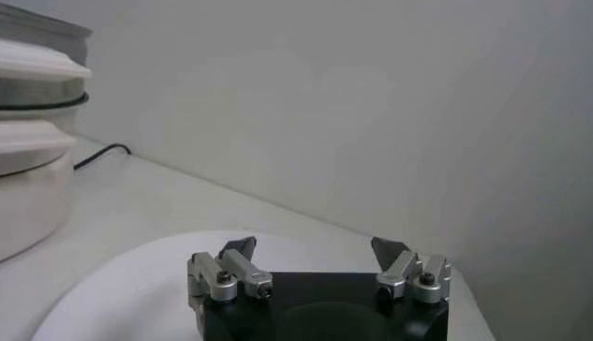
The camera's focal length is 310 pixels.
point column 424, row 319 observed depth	13 cm
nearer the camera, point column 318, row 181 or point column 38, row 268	Point column 38, row 268
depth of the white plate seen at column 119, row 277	27 cm
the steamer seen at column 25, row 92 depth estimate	24 cm
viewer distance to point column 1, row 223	26 cm
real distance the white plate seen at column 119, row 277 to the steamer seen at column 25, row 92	17 cm
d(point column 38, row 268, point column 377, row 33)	52 cm
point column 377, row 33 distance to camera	48 cm
